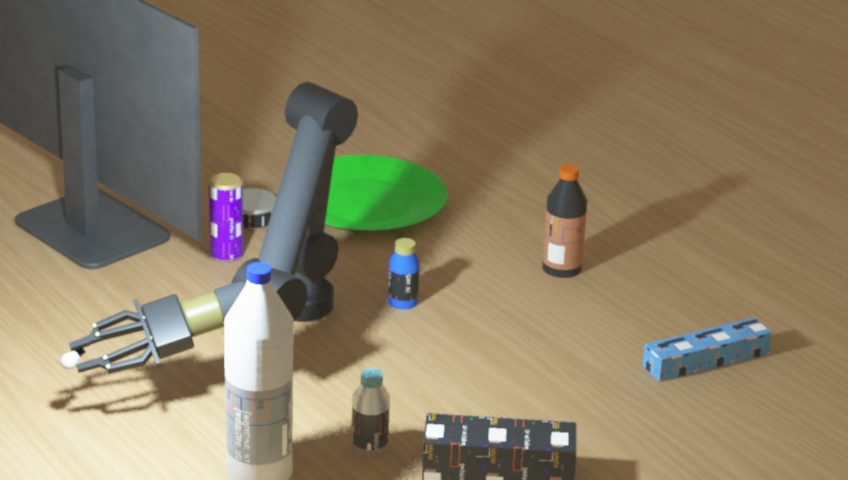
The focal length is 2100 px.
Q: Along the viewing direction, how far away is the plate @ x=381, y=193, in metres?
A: Roughly 3.51 m.
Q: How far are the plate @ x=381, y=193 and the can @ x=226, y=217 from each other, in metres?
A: Roughly 0.35 m.
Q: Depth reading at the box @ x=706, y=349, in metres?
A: Roughly 3.05 m.
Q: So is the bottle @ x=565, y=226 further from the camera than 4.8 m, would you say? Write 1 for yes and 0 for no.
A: 0
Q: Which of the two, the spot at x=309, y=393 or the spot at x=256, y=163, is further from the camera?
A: The spot at x=256, y=163.
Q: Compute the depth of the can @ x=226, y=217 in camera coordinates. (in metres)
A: Roughly 3.25 m.
